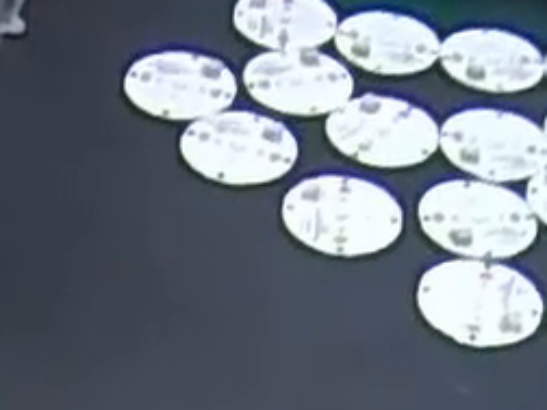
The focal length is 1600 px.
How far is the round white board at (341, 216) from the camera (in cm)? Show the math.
Opposite edges: (280, 216), (403, 216)
True span ≈ 4.1 cm
Span in the image = 403 - 280 = 123 px
Distance = focal length × true span / span in the image = 1600 × 4.1 / 123 = 53.3 cm
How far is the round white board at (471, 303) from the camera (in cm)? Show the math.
Opposite edges: (415, 302), (543, 303)
True span ≈ 4.1 cm
Span in the image = √((543 - 415)² + (303 - 302)²) = 128 px
Distance = focal length × true span / span in the image = 1600 × 4.1 / 128 = 51.2 cm
